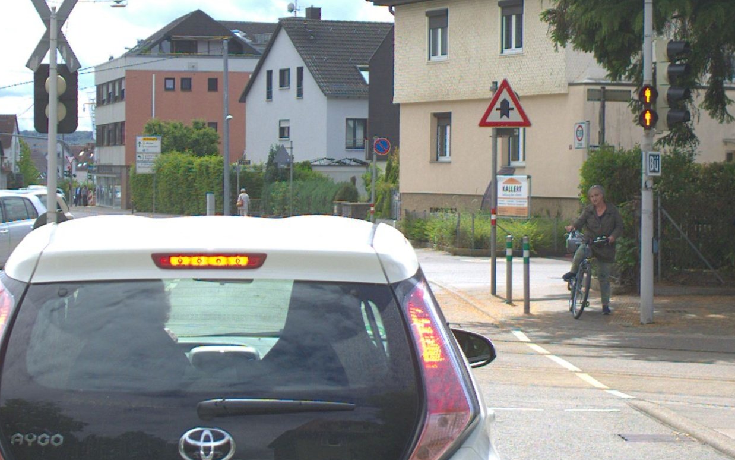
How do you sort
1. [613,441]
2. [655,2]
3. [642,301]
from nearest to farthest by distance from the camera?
[613,441] → [655,2] → [642,301]

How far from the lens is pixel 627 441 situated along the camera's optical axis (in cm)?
1385

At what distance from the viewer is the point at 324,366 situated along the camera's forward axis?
518 cm

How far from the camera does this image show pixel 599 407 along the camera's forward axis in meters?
16.5

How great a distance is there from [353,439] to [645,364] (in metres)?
16.3

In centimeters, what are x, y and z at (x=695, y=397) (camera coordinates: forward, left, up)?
(1778, -285, -145)

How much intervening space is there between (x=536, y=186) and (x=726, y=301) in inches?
889

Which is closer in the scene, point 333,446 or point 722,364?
point 333,446

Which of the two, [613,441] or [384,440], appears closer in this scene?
[384,440]

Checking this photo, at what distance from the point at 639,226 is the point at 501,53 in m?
28.1

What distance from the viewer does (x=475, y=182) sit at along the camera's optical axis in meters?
55.6

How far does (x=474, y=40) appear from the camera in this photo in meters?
55.3

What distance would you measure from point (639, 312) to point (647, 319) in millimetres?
885

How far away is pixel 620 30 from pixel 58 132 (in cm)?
872

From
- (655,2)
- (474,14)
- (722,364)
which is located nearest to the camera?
(722,364)

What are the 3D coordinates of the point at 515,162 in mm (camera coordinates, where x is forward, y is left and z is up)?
(53734, -3877, 1756)

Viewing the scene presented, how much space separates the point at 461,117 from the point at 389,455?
51.9 meters

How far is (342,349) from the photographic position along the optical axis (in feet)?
16.8

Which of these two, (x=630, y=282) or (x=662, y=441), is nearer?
(x=662, y=441)

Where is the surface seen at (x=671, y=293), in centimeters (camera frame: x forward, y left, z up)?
(2860, -424, -89)

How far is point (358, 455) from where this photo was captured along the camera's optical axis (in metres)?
4.98

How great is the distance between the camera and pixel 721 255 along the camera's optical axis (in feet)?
93.5

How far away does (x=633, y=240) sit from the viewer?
2616cm
